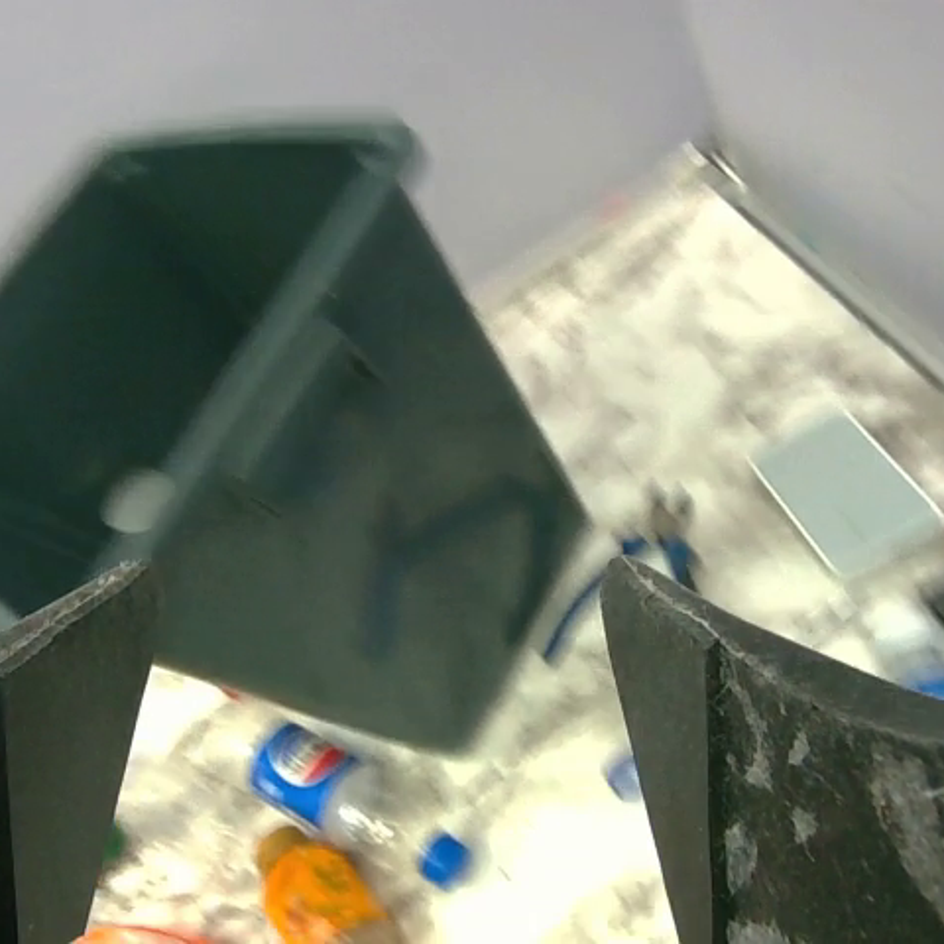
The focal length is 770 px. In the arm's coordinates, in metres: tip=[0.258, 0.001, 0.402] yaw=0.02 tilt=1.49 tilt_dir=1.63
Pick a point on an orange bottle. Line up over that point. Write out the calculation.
Orange bottle: pixel (317, 903)
Where the gripper would land: (750, 857)
Error right in the picture: about -0.254 m
Error up in the picture: about -0.012 m
Picture right, in the arm's axes = (cos(yaw), sin(yaw)) = (cos(0.02), sin(0.02)) = (1.000, 0.020)
Picture up, in the arm's axes = (-sin(yaw), cos(yaw)) = (-0.020, 1.000)
Move = error right * picture right + error up * picture up = -0.254 * (1.000, 0.020) + (-0.012) * (-0.020, 1.000) = (-0.254, -0.017) m
Target = tip + move = (0.258, 0.001) + (-0.254, -0.017) = (0.004, -0.016) m
Length of the move = sqrt((-0.254)^2 + (-0.017)^2) = 0.255 m
Already lined up (within 0.02 m)? 0.255 >= 0.02, so no
